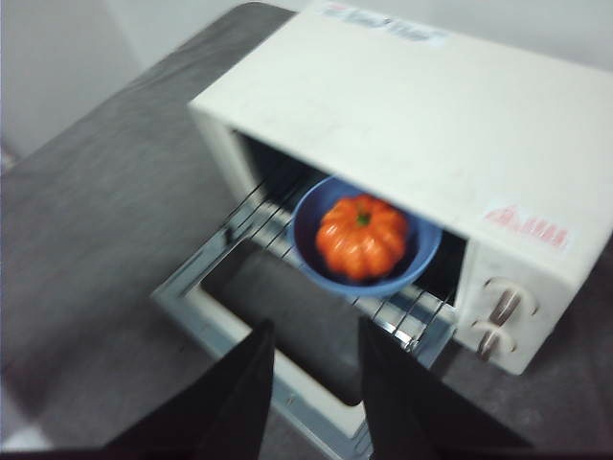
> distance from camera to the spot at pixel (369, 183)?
320 millimetres.
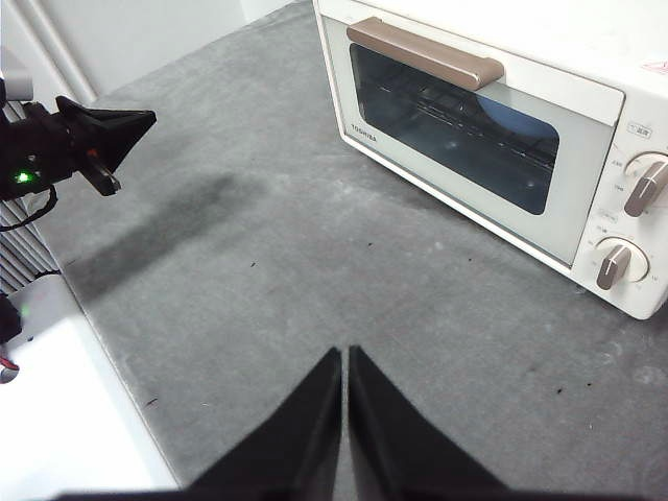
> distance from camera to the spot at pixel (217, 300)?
463 millimetres.
